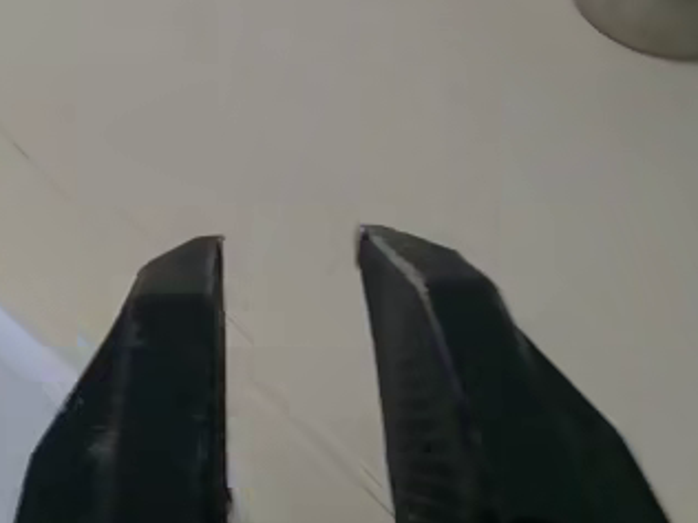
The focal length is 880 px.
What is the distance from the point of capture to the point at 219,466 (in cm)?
6.5

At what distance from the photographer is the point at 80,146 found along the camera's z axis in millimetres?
279

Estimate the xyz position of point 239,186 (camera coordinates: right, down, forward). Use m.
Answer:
(-0.036, -0.024, 0.280)

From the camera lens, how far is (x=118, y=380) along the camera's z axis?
0.07 meters

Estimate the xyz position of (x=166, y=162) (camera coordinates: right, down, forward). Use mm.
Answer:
(-61, -33, 281)

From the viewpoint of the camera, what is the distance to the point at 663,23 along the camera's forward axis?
34.7 cm

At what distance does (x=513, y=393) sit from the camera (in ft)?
0.23

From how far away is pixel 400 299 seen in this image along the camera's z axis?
0.09 m

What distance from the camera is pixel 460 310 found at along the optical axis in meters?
0.08

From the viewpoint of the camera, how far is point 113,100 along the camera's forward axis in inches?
11.59

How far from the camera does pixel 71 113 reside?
0.29 m

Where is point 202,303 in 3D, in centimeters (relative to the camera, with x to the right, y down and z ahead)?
(-1.3, 0.4, 7.8)
